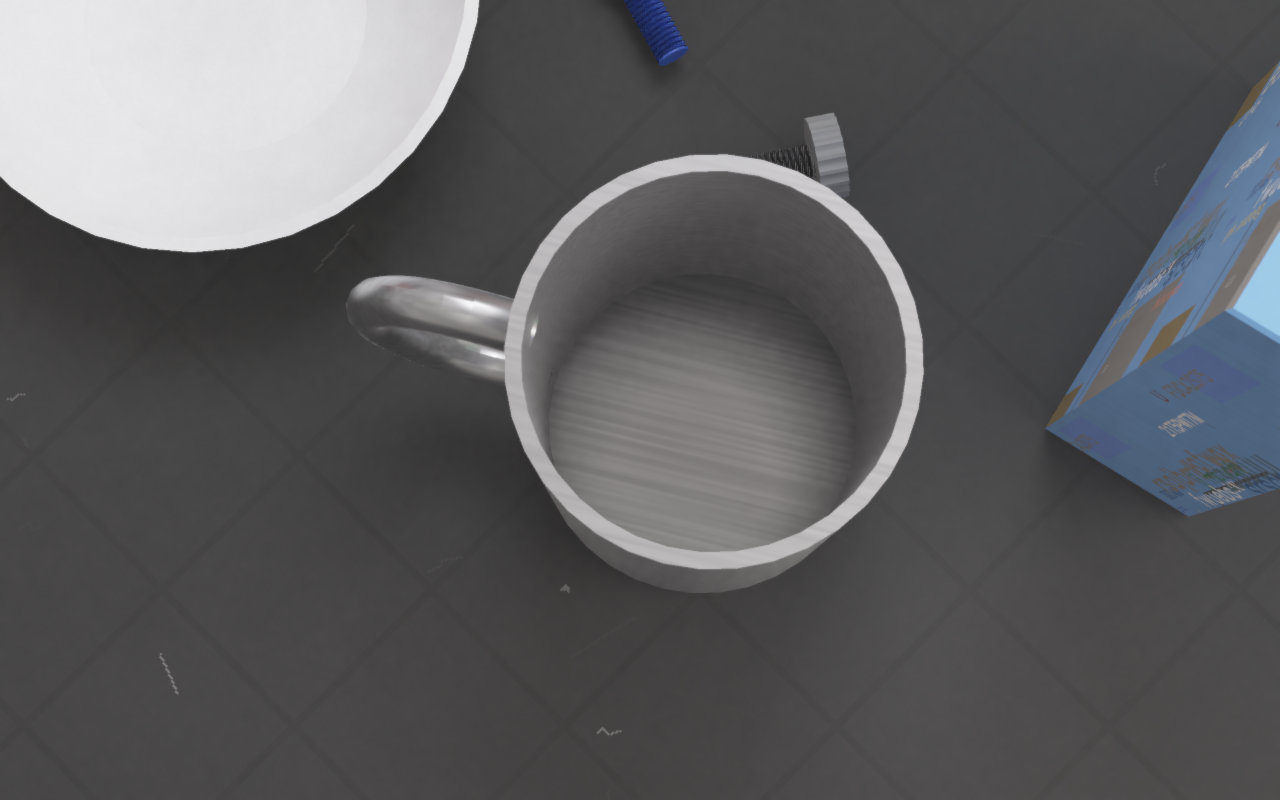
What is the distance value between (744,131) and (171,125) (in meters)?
0.13

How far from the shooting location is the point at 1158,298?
445 millimetres

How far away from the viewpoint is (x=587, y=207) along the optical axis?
40.7 centimetres

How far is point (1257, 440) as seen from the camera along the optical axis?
1.340ft

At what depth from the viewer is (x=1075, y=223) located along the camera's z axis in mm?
515

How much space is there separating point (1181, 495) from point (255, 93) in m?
0.23

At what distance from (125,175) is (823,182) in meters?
0.15

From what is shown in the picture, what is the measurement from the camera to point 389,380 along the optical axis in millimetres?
512

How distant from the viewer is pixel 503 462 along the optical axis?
0.51 m

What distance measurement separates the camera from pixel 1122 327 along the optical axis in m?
0.48

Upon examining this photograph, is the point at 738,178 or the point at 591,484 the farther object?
the point at 591,484

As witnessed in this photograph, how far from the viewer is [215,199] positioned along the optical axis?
19.81 inches

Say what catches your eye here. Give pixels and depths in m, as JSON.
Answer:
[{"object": "mug", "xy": [689, 365], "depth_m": 0.508}]

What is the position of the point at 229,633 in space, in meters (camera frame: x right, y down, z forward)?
(-0.091, 0.052, 0.505)

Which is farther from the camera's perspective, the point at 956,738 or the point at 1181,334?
the point at 956,738

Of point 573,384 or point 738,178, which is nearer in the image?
point 738,178

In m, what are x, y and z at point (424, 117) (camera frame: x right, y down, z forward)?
(-0.046, -0.060, 0.485)

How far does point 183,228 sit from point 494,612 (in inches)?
4.27
